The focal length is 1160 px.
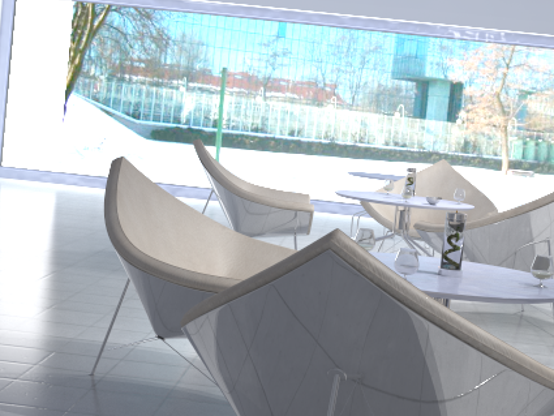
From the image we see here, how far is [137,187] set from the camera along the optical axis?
12.9ft

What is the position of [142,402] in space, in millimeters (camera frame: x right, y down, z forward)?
(-426, 617, 3706)

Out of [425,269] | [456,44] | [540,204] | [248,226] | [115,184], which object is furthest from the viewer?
[456,44]

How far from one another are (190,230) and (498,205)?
31.5 ft

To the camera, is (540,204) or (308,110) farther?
(308,110)

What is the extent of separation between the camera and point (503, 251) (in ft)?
19.0

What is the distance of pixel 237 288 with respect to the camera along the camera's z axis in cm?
227

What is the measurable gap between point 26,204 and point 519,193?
19.9ft

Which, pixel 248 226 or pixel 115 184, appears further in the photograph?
pixel 248 226

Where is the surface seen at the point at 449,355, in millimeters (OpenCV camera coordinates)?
(322, 275, 2164)

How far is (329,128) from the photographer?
13.3 m

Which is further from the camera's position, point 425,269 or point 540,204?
point 540,204

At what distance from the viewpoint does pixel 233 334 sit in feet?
7.66

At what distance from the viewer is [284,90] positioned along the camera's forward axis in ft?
43.8

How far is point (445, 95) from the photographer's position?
43.3 feet

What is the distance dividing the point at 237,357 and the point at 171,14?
1136cm

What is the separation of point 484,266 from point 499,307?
2.87 meters

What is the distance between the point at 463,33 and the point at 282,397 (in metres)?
9.60

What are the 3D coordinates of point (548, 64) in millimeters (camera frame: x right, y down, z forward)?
(3093, -1636, 13079)

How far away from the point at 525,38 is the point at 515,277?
27.4ft

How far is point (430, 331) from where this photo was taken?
7.00 ft

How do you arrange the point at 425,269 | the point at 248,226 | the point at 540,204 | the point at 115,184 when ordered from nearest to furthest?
the point at 425,269, the point at 115,184, the point at 540,204, the point at 248,226

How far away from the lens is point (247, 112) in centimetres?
1340
